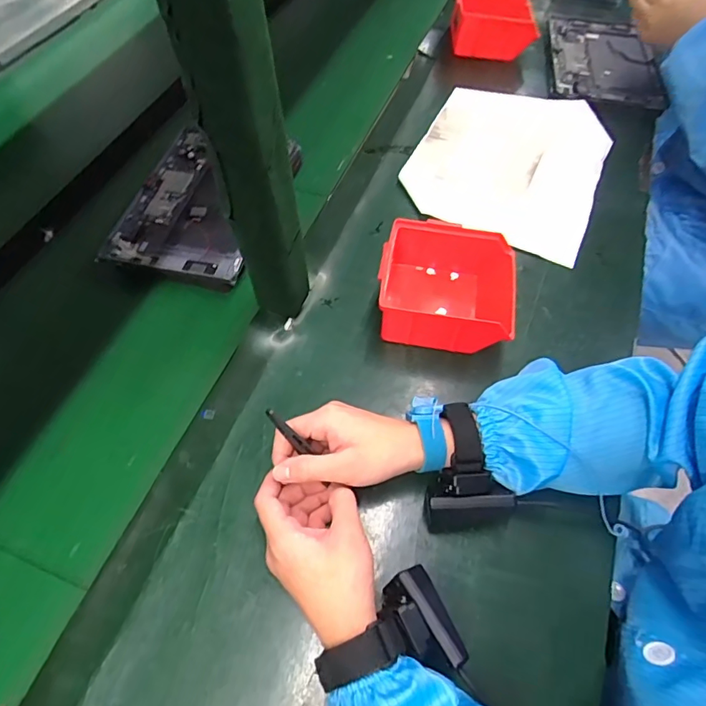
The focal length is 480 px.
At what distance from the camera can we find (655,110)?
30.12 inches

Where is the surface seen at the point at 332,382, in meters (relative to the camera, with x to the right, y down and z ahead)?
(-0.021, 0.030, 0.487)

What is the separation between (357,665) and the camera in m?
0.311

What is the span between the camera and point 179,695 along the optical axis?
34.9cm

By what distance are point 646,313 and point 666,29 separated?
0.420 m

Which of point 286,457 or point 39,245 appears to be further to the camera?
point 39,245

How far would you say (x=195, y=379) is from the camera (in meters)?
0.504

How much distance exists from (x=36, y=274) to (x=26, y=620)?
55.5 cm

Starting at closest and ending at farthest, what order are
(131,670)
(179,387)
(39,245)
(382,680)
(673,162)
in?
(382,680), (131,670), (179,387), (39,245), (673,162)

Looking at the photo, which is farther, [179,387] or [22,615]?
[179,387]

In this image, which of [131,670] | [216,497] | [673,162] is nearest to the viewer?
[131,670]

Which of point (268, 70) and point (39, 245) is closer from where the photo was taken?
point (268, 70)

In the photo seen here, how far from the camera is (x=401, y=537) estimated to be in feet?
1.334

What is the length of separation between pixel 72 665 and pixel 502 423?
376 mm

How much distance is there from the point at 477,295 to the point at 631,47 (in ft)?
2.280

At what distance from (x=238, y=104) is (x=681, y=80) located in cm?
66.4

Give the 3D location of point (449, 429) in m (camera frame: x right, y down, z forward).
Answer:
(0.081, 0.063, 0.399)

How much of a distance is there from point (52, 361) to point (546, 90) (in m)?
0.919

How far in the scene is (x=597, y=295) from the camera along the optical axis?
553 millimetres

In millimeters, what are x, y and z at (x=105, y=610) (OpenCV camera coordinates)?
(-191, 199, 371)

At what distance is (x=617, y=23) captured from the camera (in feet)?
3.144

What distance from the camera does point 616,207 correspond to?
0.643 metres

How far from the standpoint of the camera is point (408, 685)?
298 millimetres
